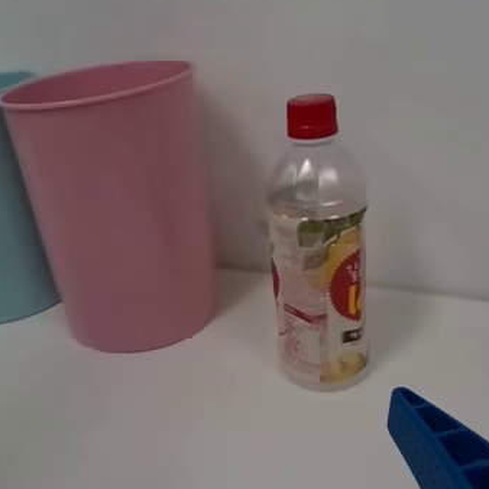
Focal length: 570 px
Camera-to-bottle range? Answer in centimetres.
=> 35.8 cm
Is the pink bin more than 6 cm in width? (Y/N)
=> Y
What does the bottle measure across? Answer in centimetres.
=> 6.0 cm
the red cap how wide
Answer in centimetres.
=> 2.9 cm
